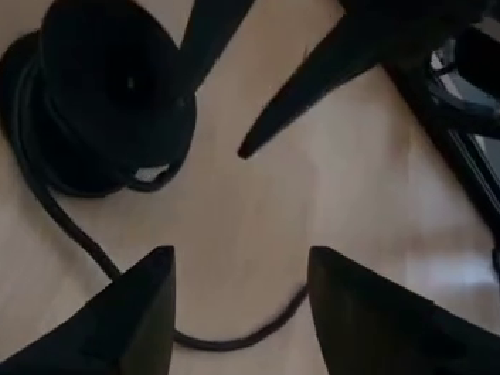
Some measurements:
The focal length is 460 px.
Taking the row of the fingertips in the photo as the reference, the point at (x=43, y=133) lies above it.
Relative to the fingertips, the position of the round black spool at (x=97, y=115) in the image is higher.
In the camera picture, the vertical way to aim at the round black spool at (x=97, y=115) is up.
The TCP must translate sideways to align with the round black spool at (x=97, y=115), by 44 millimeters to the left.
